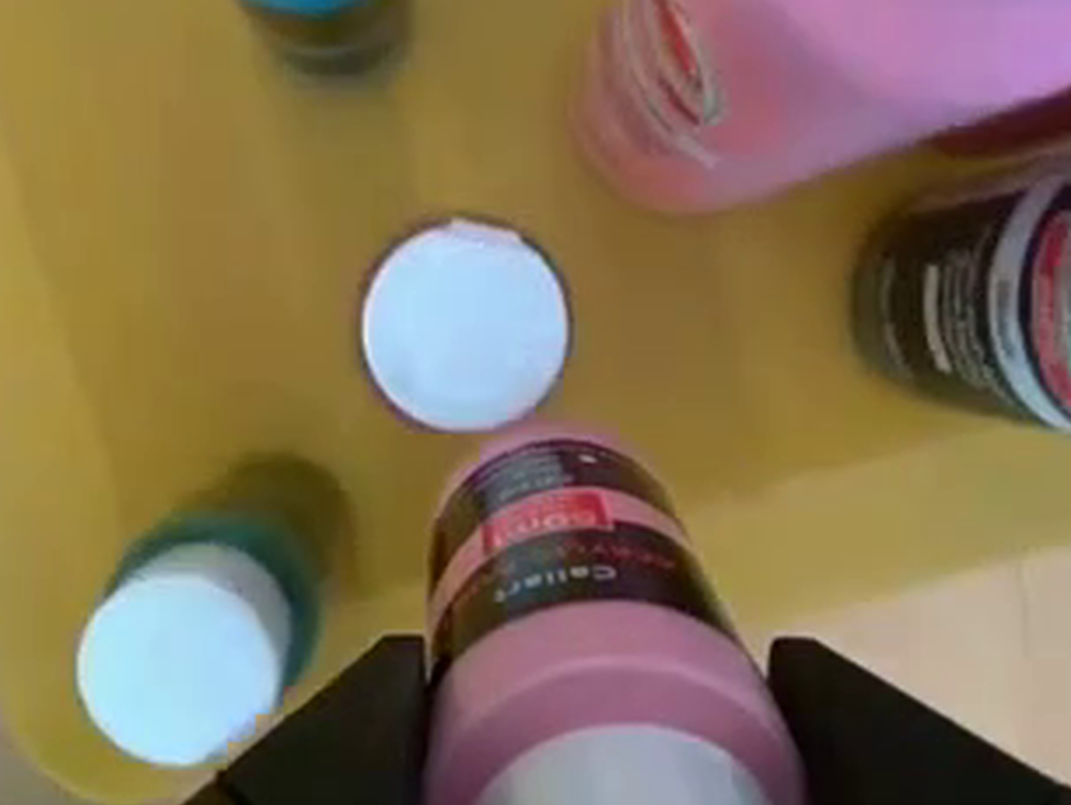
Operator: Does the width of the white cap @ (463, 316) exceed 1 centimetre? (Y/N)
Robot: Y.
